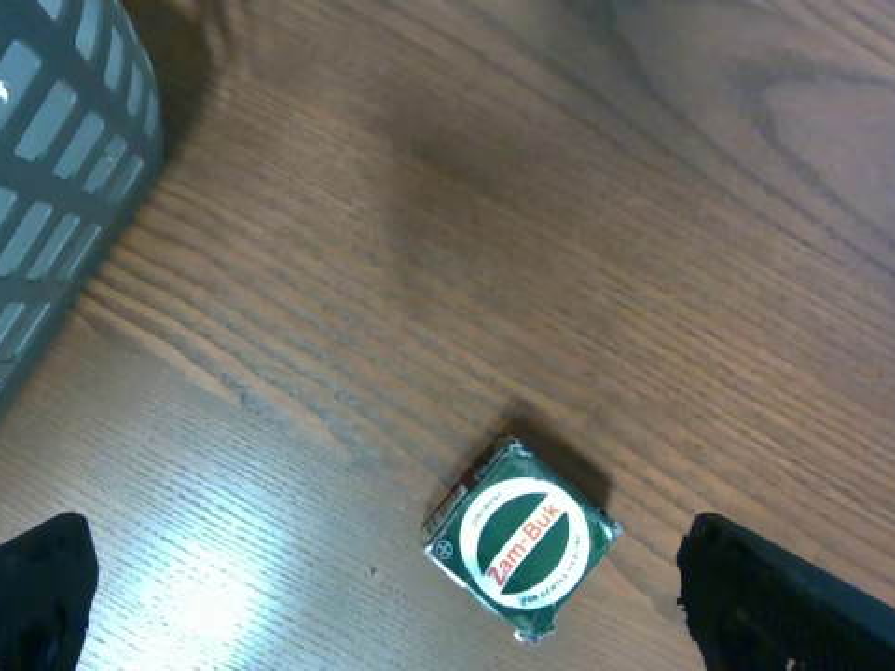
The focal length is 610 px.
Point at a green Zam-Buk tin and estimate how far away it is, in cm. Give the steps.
Pixel: (517, 537)
Endpoints: (473, 593), (567, 485)
Apparent span = √((567 - 473)² + (593 - 485)²) = 143 px
True span ≈ 6.2 cm
Distance = focal length · true span / apparent span = 610 · 6.2 / 143 = 26.4 cm
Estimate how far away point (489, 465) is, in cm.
26.7
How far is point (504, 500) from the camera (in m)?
0.261
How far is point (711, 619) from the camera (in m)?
0.084
